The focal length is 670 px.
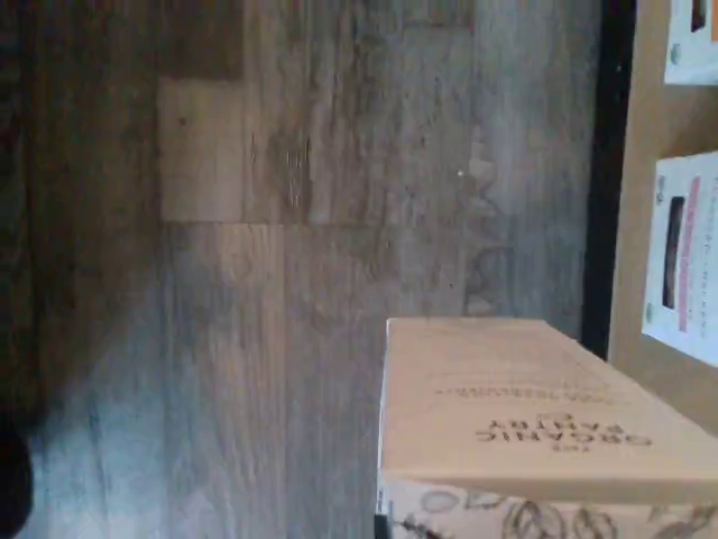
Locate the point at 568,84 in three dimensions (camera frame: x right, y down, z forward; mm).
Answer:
(153, -151, 522)

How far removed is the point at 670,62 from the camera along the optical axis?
44.3cm

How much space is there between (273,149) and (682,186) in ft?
0.948

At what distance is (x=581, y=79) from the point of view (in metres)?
0.522

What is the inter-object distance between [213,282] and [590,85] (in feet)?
1.080

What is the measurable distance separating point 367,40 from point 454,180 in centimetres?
12.4

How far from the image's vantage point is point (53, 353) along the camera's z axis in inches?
21.06

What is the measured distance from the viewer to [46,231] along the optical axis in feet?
1.714

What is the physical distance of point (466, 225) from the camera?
534 millimetres

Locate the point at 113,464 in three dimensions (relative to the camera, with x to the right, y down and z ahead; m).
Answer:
(-0.205, 0.147, 0.549)

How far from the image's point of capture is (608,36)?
1.669 ft

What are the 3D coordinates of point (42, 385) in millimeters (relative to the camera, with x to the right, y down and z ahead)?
(-258, 82, 538)

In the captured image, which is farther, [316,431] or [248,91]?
[316,431]

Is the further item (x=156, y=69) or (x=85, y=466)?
(x=85, y=466)

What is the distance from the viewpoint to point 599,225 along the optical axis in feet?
1.717

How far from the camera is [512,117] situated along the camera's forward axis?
524 mm

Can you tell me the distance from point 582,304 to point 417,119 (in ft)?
0.649

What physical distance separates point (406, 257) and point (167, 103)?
0.710ft

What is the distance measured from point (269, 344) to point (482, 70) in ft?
0.886

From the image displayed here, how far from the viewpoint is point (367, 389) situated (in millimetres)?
549
